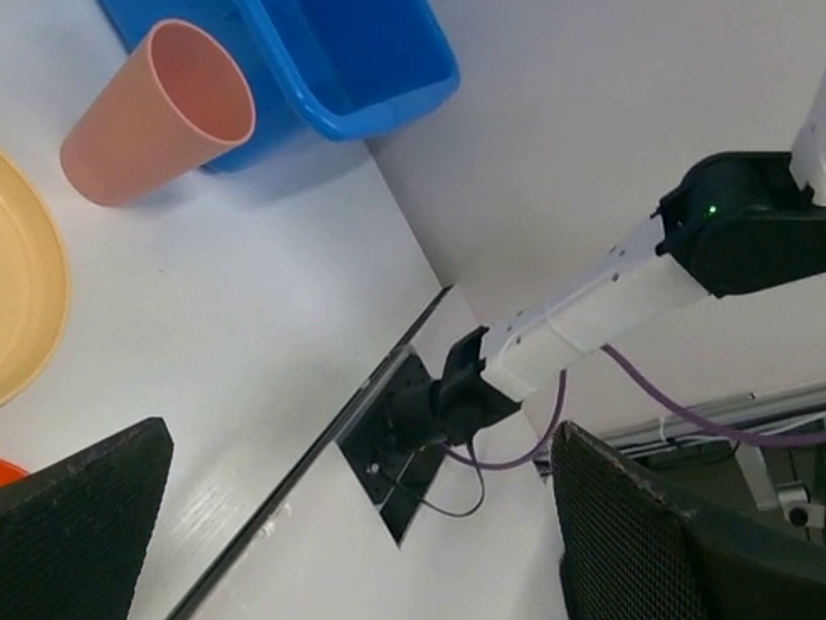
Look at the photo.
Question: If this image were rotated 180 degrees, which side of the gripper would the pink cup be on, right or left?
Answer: right

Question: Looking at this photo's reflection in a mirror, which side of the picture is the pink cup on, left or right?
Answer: right

